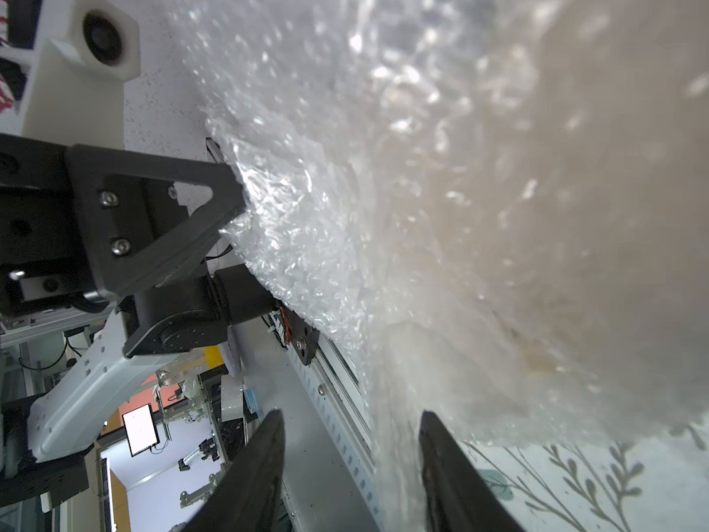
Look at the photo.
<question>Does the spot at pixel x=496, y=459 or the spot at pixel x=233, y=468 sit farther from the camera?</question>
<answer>the spot at pixel x=496, y=459</answer>
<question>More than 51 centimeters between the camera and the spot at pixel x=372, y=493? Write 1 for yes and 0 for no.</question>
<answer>0</answer>
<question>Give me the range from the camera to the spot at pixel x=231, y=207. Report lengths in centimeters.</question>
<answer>12.9 centimeters</answer>
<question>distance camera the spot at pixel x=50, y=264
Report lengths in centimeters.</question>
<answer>12.1 centimeters</answer>
